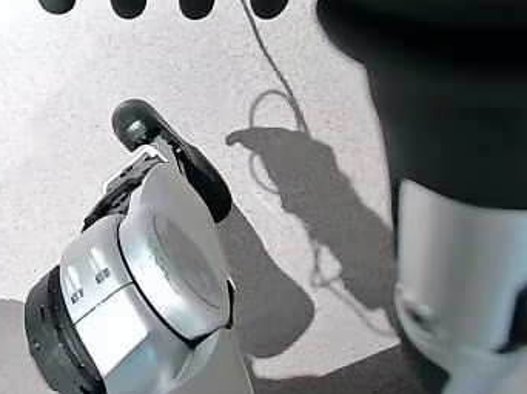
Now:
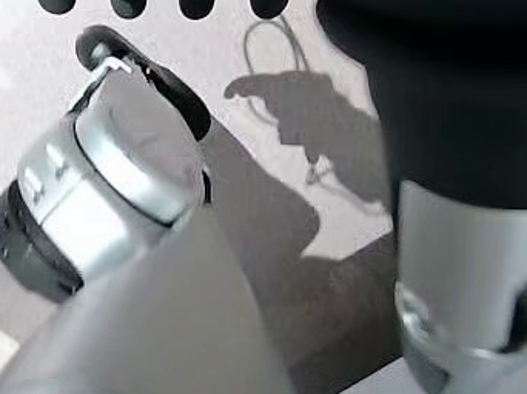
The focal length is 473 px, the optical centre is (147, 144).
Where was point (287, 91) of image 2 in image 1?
[307, 190]
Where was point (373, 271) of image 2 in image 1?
[370, 387]
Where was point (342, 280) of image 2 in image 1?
[338, 390]
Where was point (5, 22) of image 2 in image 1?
[53, 85]
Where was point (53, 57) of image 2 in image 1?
[90, 123]
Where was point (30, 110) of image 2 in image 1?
[59, 168]
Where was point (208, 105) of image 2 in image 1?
[229, 190]
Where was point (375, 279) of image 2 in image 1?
out of view
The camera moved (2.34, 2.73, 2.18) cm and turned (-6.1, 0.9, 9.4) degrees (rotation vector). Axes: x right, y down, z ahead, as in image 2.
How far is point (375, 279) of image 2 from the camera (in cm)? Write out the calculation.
Match in image 1: out of view, so can't triangulate
Estimated depth ≈ 65.8 cm
